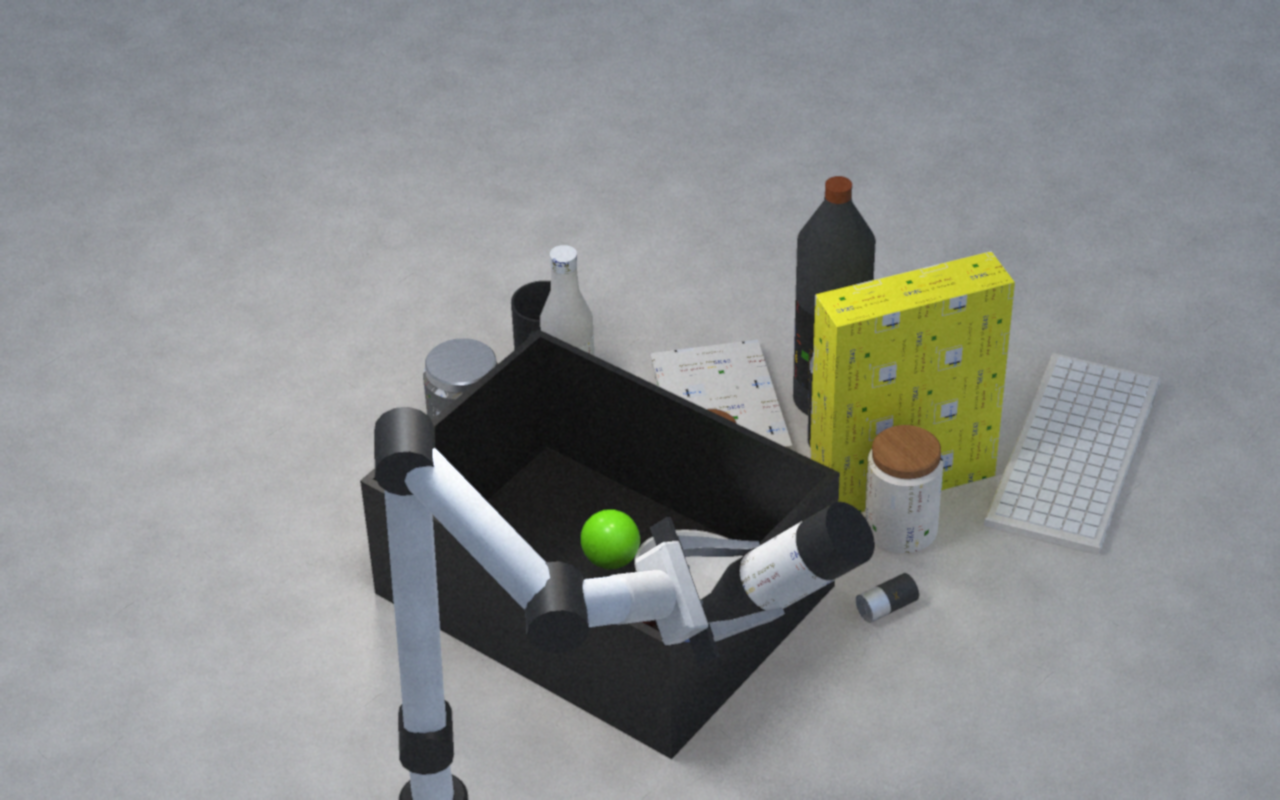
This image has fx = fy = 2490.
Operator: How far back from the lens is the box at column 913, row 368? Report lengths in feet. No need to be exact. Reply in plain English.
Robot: The box at column 913, row 368 appears at a camera distance of 9 ft.
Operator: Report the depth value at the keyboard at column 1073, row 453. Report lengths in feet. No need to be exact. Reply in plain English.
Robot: The photo places the keyboard at column 1073, row 453 at a depth of 9 ft.
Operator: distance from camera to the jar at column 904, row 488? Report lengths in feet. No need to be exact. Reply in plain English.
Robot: Along the camera's viewing axis, the jar at column 904, row 488 is 9 ft out.
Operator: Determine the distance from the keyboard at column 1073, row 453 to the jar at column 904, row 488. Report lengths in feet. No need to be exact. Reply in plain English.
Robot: The vector from the keyboard at column 1073, row 453 to the jar at column 904, row 488 has a length of 1 ft.
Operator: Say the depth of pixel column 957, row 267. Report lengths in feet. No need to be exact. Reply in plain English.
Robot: The camera sees pixel column 957, row 267 at a depth of 9 ft.
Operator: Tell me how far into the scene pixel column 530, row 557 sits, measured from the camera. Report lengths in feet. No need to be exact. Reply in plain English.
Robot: The distance between the lens and pixel column 530, row 557 is 7 ft.
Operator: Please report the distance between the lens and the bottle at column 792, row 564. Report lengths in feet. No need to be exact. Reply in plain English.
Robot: Relative to the camera, the bottle at column 792, row 564 sits at a depth of 7 ft.
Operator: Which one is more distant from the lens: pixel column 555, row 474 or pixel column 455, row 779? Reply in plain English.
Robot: Of pixel column 555, row 474 and pixel column 455, row 779, the more remote from the camera is pixel column 555, row 474.
